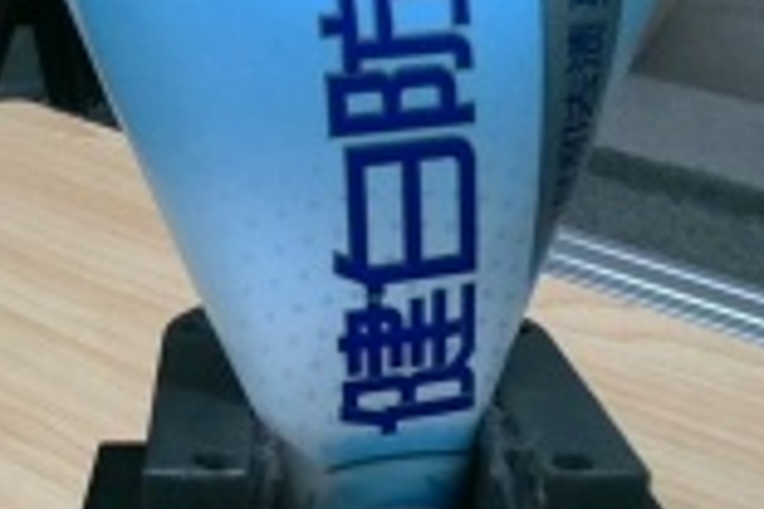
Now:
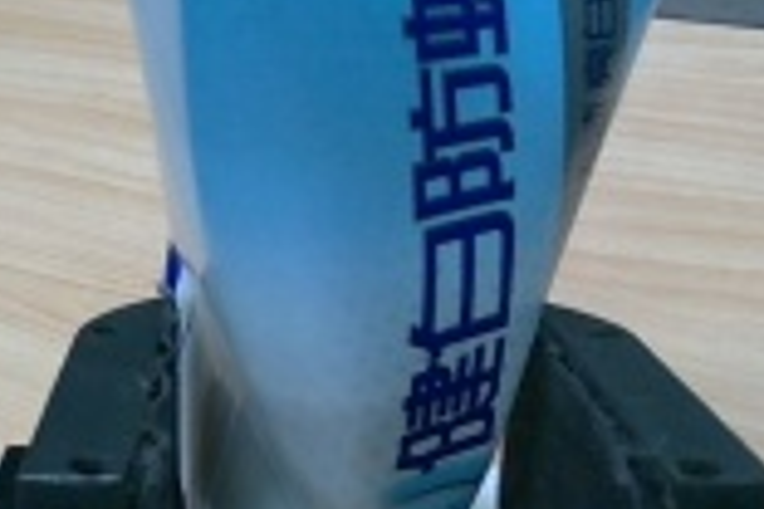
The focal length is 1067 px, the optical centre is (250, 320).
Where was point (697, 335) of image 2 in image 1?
out of view
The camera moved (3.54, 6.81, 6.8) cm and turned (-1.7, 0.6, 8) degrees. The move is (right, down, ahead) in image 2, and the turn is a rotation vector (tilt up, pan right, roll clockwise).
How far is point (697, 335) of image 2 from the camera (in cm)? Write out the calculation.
Match in image 1: out of view, so can't triangulate
Depth ≈ 27.2 cm
